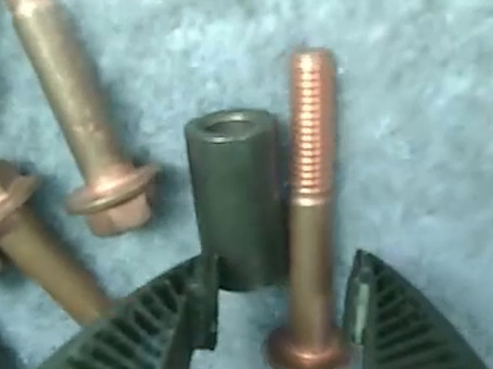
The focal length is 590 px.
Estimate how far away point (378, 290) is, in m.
0.114
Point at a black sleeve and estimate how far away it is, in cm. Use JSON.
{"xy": [238, 193], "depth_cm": 11.3}
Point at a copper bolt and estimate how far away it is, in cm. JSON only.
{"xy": [307, 199], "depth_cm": 11.9}
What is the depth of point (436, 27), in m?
0.112
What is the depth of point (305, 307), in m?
0.127
